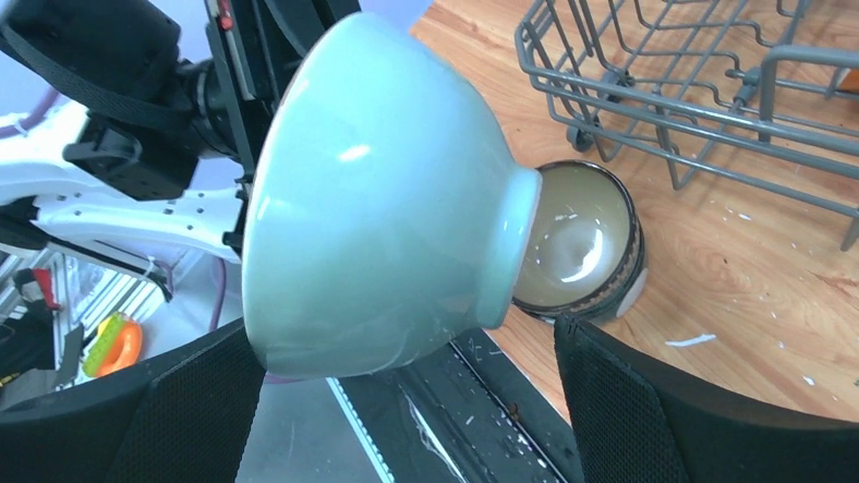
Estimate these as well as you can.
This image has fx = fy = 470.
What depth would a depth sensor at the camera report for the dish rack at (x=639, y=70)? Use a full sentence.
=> The camera is separated from the dish rack by 45.8 centimeters.
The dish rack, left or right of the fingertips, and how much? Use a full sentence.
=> The sideways correction needed to align the end effector with the dish rack is 20.9 centimeters to the right.
